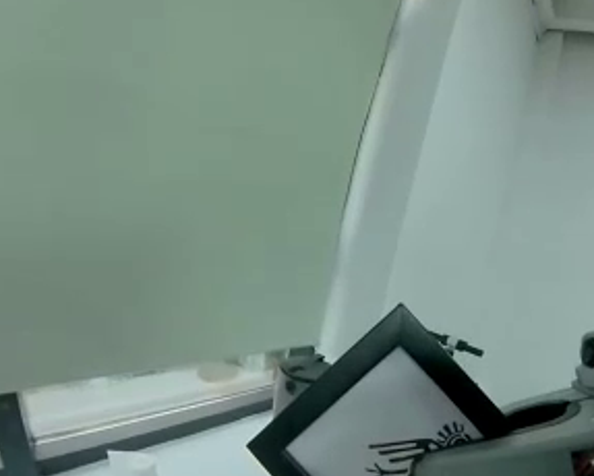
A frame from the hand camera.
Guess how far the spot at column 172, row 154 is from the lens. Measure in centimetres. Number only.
73.9

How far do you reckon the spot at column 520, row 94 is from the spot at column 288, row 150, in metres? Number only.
1.536

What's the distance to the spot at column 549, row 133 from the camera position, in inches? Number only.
61.5

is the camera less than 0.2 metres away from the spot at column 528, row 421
Yes.

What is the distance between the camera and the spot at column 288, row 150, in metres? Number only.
0.937

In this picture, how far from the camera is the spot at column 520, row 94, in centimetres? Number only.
155.4

